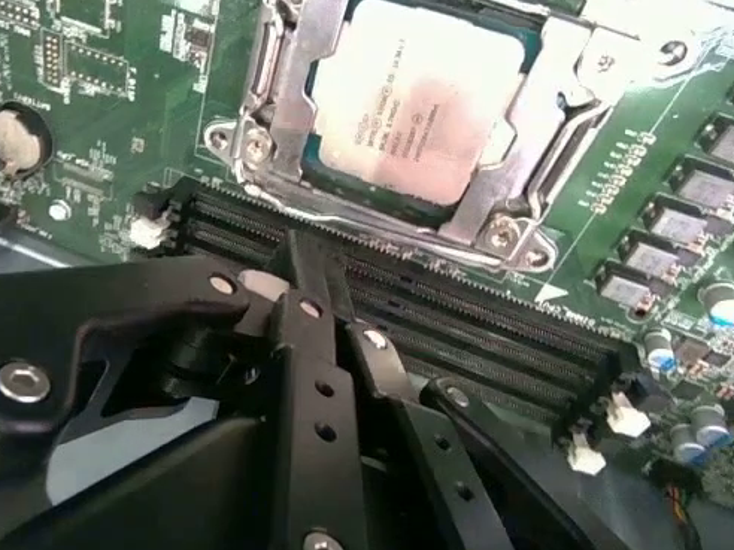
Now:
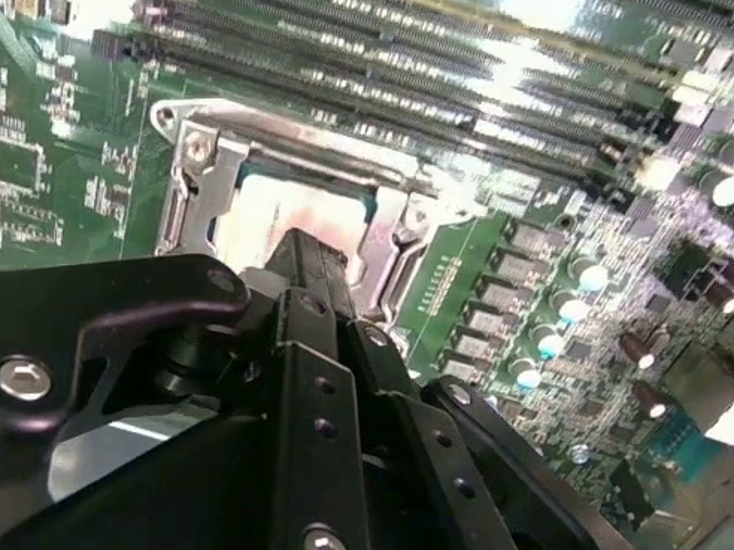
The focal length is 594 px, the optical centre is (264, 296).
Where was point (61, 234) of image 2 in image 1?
[134, 87]
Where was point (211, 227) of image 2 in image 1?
[310, 75]
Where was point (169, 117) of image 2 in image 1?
out of view
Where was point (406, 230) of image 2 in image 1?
[579, 87]
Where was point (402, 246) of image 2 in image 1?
[569, 111]
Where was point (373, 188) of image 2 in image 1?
[540, 20]
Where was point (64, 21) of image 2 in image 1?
out of view
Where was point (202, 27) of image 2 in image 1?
out of view
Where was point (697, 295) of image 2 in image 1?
out of view
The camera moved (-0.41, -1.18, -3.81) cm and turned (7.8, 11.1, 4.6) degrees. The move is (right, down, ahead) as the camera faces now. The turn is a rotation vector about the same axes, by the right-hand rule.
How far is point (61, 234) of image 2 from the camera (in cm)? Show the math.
Match in image 1: (134, 87)
Lens distortion: small
Corrected for the turn = (134, 87) rotated by (-7.8, -11.1, -4.6) degrees = (0, 180)
Parallax in x = 0 - 61 = -61 px
Pixels from centre = 0 - 264 = -264 px
Depth = (focal length * move right - pixels from centre * move ahead) / parallax = (594 * (-0.41) - (-264) * (-3.81)) / (-61) = (-243.54 - 1005.84) / (-61) = -1249.38 / (-61) = 20.5 cm
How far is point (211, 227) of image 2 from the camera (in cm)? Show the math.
Match in image 1: (310, 75)
Lens distortion: small
Corrected for the turn = (310, 75) rotated by (-7.8, -11.1, -4.6) degrees = (181, 164)
Parallax in y = 164 - 227 = -63 px
Pixels from centre = 164 - 296 = -132 px
Depth = (focal length * move down - pixels from centre * move ahead) / parallax = (594 * (-1.18) - (-132) * (-3.81)) / (-63) = (-700.92 - 502.92) / (-63) = -1203.84 / (-63) = 19.1 cm
